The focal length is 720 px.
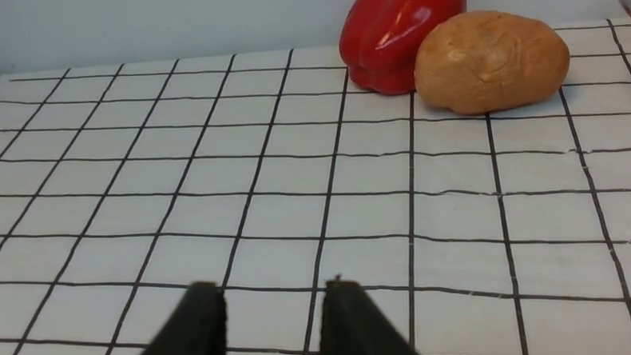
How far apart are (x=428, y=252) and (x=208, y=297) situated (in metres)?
0.28

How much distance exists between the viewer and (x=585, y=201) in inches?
15.59

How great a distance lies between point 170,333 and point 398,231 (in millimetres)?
301

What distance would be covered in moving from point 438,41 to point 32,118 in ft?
1.00

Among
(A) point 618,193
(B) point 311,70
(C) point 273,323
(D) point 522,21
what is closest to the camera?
(C) point 273,323

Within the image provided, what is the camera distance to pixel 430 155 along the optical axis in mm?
442

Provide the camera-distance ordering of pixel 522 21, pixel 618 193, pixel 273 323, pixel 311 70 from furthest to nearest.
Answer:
1. pixel 311 70
2. pixel 522 21
3. pixel 618 193
4. pixel 273 323

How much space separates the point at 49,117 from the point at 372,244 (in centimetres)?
28.4

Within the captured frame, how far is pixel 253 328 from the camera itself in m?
0.34

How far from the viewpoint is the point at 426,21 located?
18.82 inches

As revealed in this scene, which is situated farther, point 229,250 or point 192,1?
point 192,1

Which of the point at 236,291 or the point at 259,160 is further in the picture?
the point at 259,160

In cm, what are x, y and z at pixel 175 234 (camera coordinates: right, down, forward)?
(-7.9, 3.2, 40.4)

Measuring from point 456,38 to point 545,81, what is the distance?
0.06 m

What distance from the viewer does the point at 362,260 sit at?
37.4 centimetres

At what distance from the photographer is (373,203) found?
410mm

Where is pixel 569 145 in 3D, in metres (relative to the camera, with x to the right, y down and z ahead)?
(0.148, -0.019, 0.437)

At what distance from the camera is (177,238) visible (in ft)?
1.32

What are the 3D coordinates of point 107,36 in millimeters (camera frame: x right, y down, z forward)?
(-172, -117, 583)

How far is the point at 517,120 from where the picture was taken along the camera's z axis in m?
0.47

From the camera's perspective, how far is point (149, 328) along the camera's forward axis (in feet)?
1.14

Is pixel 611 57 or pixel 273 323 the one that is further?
pixel 611 57

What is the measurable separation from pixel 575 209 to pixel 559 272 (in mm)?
49
